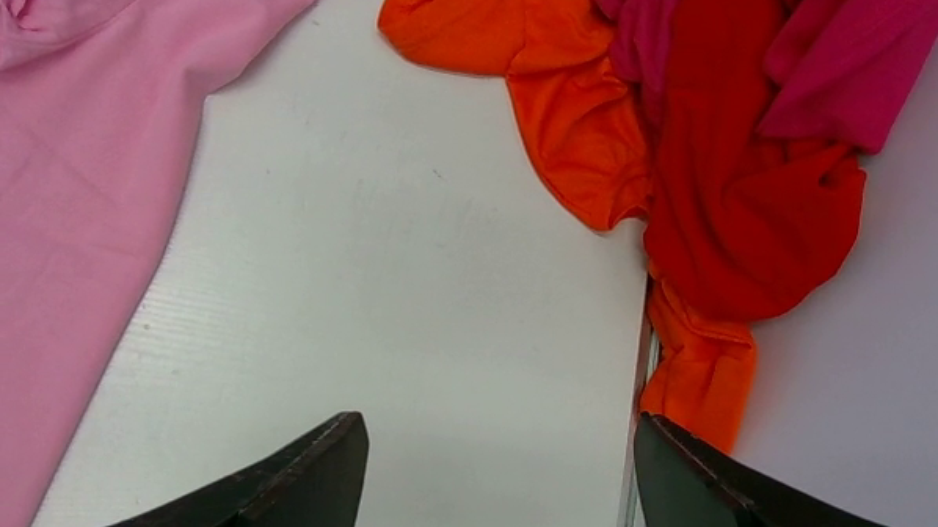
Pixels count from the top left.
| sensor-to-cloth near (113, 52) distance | 13.6 inches |
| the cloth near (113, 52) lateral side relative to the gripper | left |
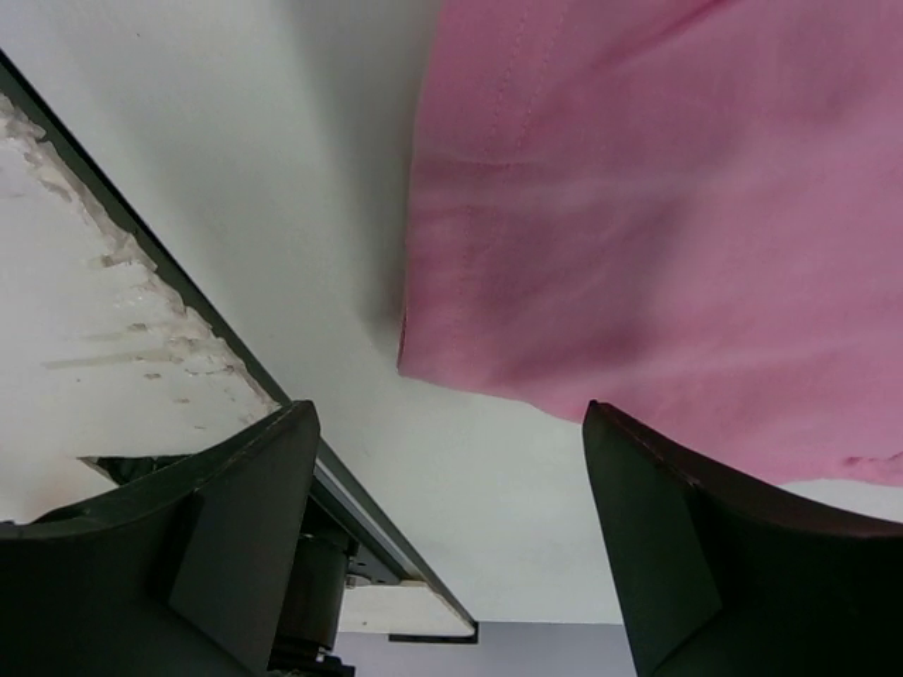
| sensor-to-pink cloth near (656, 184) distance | 4.9 inches |
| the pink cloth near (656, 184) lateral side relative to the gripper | right |
